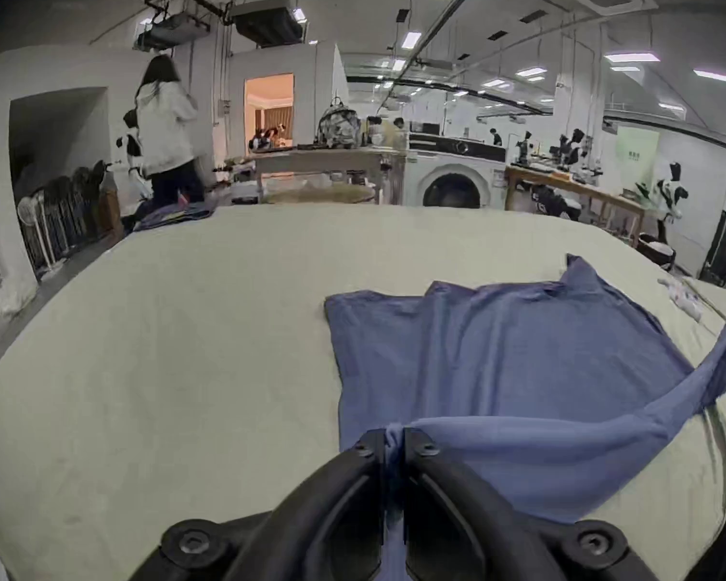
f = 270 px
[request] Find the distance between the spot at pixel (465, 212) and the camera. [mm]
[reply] That's 919 mm.
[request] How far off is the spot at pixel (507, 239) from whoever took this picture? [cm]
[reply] I'd say 69.1 cm.
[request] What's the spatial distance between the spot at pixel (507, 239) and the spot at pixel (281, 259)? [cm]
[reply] 59.3 cm or so.
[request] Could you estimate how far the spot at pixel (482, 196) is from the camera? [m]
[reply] About 1.433 m from the camera.
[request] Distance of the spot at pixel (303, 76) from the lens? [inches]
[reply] 183.6 in, roughly.
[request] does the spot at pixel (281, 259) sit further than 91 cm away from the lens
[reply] No
